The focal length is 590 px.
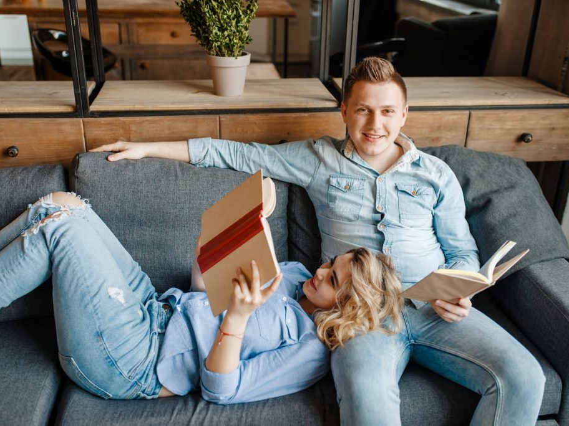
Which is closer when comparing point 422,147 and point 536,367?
point 536,367

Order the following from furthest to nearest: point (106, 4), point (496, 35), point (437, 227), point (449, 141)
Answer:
1. point (106, 4)
2. point (496, 35)
3. point (449, 141)
4. point (437, 227)

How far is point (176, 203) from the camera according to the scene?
1928 millimetres

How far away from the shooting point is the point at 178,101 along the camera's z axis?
7.12 ft

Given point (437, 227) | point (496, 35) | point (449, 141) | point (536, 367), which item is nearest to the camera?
point (536, 367)

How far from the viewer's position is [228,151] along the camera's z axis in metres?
1.98

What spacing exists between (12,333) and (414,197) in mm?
1309

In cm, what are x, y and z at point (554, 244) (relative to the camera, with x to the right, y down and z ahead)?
(89, 10, 192)

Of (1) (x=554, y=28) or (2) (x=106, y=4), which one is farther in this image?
(2) (x=106, y=4)

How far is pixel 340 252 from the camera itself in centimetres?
189

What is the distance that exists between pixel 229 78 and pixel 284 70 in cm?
244

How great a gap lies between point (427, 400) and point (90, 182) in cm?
122

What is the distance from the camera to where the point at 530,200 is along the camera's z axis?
2.02 m

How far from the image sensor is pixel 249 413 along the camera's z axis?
1515 millimetres

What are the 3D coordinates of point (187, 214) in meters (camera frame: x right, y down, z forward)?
(-0.32, 0.01, 1.94)

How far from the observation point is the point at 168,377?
1579 millimetres

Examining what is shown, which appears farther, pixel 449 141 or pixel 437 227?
pixel 449 141

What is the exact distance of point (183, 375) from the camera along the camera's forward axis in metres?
1.59

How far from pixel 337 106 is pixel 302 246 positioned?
0.56 metres

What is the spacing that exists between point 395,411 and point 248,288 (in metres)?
0.52

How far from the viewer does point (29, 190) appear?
6.12ft

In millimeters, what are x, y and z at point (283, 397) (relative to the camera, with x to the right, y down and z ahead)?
(-3, 496, 1573)

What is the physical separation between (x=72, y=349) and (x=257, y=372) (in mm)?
481
